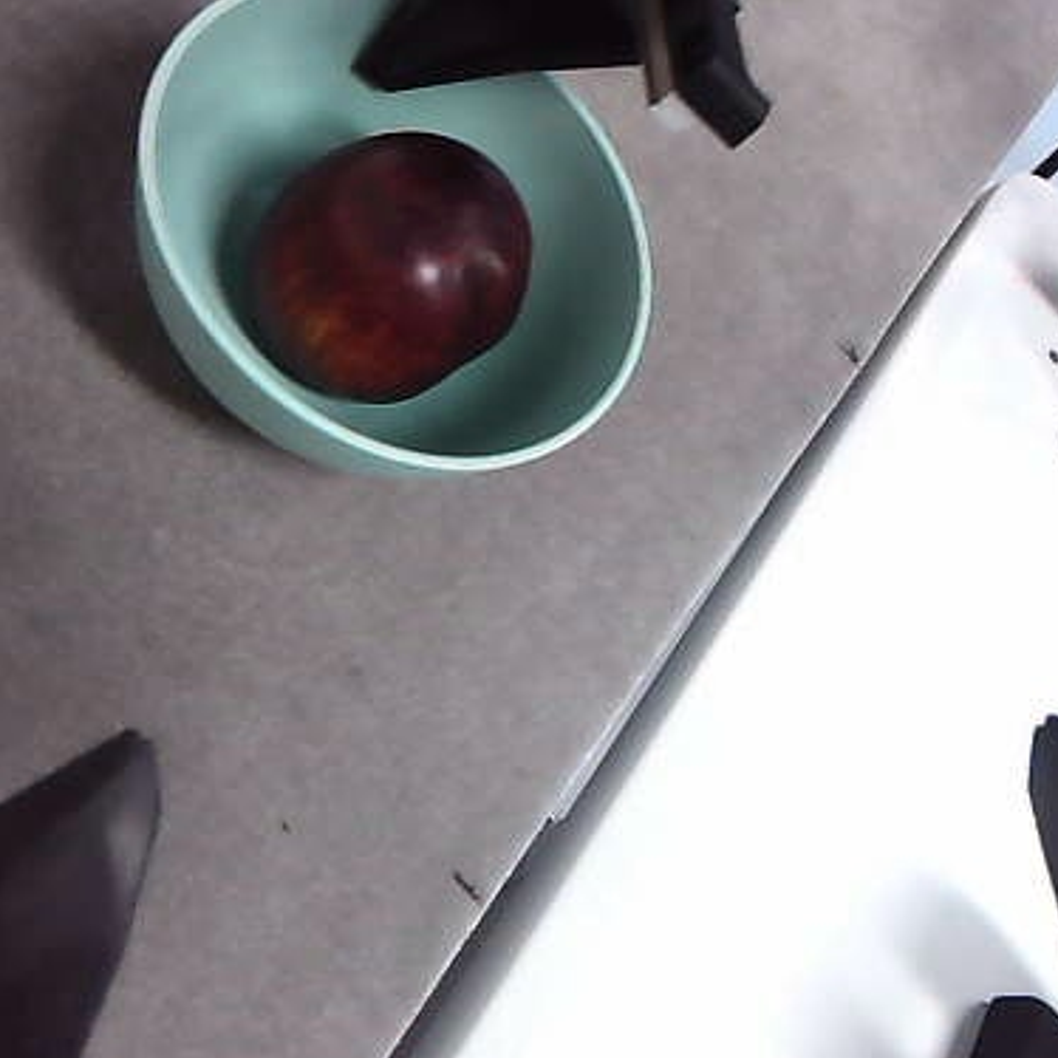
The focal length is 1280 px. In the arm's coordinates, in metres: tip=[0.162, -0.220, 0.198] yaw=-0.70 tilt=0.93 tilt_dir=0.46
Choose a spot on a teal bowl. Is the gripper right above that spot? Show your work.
Teal bowl: pixel (258, 94)
Going straight down, the gripper lands at: (190, 943)
Gap right in the picture ≈ -0.018 m (measured in the arm's xy plane; from this camera angle, the point appears right of the landing spot)
Gap up in the picture ≈ 0.190 m
Picture right, in the arm's axes = (cos(yaw), sin(yaw)) = (cos(-0.70), sin(-0.70)) = (0.765, -0.644)
Picture up, in the arm's axes = (-sin(yaw), cos(yaw)) = (0.644, 0.765)
Move = gap right × picture right + gap up × picture up = -0.018 × (0.765, -0.644) + 0.190 × (0.644, 0.765) = (0.109, 0.157) m
New position = tip + move = (0.162, -0.220) + (0.109, 0.157) = (0.271, -0.063) m
Length of the move = √(0.109² + 0.157²) = 0.191 m
Lined up (within 0.02 m)? 0.191 ≥ 0.02, so no
